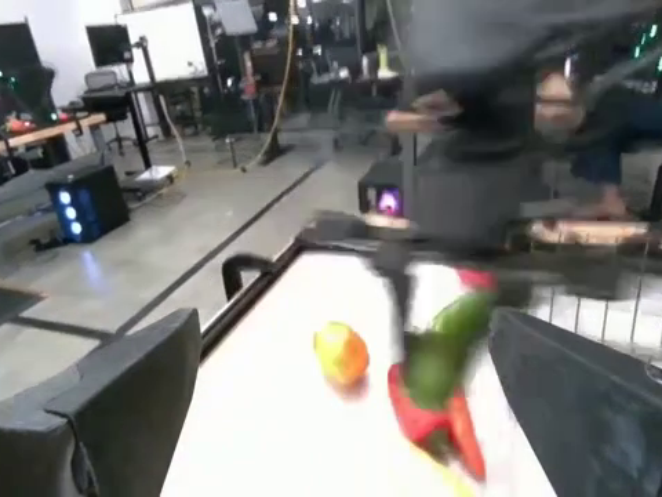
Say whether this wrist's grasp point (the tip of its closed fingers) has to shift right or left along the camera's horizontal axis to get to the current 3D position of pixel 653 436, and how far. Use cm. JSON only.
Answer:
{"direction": "right", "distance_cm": 4.2}

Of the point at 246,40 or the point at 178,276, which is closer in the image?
the point at 178,276

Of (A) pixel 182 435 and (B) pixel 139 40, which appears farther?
(B) pixel 139 40

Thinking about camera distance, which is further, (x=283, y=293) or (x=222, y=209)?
(x=222, y=209)

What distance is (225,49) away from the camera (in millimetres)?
4210

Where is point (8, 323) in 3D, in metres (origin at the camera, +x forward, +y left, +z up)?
(2.191, 1.670, -0.390)

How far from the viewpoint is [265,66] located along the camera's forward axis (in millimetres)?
3641

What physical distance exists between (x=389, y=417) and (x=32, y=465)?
44.3 centimetres

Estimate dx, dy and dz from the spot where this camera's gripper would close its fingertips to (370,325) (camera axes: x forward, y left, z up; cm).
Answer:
(49.4, -4.8, -8.3)

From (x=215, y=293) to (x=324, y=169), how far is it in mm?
2106

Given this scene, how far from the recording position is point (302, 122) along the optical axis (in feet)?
16.683

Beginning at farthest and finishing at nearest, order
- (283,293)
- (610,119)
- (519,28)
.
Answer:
1. (610,119)
2. (283,293)
3. (519,28)

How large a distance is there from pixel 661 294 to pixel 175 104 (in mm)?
4852

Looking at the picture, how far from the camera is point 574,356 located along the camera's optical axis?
0.263 ft

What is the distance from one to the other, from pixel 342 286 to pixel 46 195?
3207 millimetres

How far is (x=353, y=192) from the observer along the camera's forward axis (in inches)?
134.80

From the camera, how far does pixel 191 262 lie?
261.3cm

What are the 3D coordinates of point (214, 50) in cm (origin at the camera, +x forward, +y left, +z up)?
(420.7, 112.0, 189.1)

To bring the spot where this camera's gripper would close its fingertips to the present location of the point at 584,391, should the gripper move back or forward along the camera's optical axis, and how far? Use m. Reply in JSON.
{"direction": "back", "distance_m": 0.032}

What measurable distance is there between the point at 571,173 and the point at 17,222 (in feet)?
10.996

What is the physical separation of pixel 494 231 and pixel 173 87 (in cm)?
490.9

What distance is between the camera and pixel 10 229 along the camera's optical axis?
282.1 centimetres

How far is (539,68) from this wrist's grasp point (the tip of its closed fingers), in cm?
19.4

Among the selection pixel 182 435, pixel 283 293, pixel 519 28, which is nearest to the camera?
pixel 519 28

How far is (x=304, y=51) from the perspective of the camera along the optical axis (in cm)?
366.8

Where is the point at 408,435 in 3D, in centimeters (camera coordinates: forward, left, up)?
(41.1, -7.0, -17.1)

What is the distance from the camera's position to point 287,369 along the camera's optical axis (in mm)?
540
